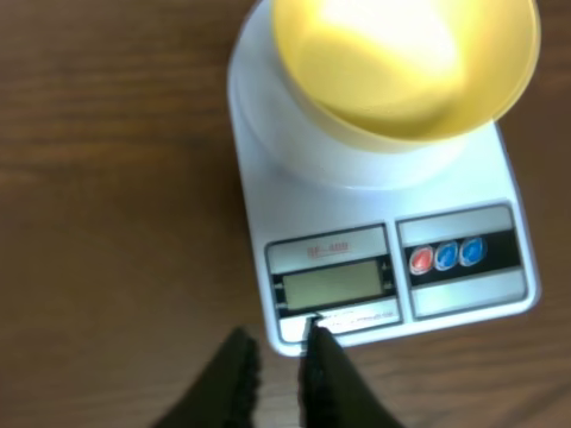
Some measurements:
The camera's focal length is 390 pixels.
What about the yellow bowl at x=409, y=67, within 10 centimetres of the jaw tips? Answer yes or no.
no
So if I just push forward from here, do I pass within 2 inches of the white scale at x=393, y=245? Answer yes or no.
no
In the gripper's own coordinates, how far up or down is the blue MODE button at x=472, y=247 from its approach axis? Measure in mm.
down 39
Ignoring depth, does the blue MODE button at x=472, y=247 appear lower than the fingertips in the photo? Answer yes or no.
no
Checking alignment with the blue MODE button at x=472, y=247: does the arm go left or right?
right
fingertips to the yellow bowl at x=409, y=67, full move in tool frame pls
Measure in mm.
right 71 / up 52 / forward 154
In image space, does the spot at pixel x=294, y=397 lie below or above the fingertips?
below
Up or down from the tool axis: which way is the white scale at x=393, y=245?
down
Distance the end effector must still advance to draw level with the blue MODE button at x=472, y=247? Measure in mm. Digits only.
113
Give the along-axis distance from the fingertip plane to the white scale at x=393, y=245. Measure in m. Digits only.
0.112
